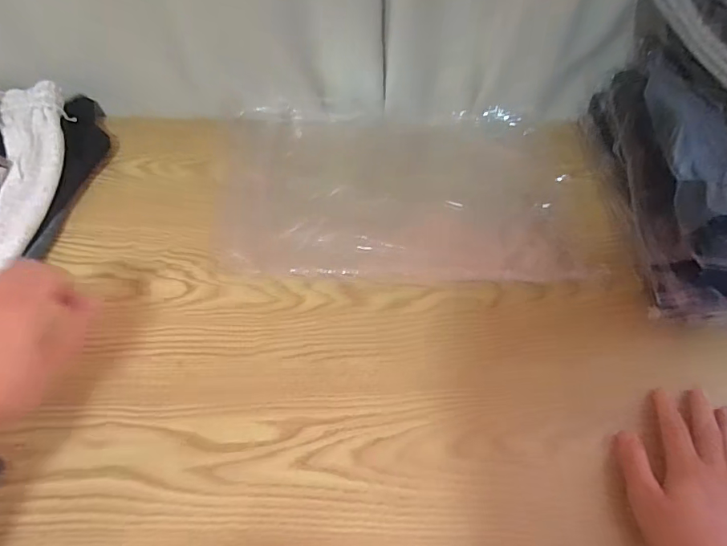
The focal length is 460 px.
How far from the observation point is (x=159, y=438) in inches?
15.94

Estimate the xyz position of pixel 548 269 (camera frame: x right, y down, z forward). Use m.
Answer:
(0.205, -0.004, 0.510)

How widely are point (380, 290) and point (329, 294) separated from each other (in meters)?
0.056

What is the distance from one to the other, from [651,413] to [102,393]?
502 mm

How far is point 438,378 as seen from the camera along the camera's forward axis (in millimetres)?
444

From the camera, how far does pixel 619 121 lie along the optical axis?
59.0 cm

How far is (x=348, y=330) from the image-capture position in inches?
18.70

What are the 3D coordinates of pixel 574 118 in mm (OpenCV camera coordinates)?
(326, -239, 710)

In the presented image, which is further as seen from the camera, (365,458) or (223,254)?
(223,254)

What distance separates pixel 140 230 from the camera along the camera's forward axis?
552 mm

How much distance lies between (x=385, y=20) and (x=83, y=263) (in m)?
0.462

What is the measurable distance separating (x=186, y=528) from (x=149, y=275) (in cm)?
26.7

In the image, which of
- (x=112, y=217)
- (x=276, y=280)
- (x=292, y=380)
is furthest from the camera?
(x=112, y=217)

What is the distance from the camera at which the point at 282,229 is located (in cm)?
54.4

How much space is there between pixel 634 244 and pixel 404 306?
0.274 m

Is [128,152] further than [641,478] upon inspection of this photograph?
Yes

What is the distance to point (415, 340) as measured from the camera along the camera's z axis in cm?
46.5

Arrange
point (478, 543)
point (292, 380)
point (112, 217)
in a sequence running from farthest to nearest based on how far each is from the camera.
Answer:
point (112, 217), point (292, 380), point (478, 543)

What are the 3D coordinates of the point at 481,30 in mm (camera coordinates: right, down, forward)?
(153, -312, 592)

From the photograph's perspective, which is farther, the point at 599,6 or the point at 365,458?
the point at 599,6

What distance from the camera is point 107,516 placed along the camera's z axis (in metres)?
0.358

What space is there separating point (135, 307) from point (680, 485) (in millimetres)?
520

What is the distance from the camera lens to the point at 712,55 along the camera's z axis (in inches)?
18.33
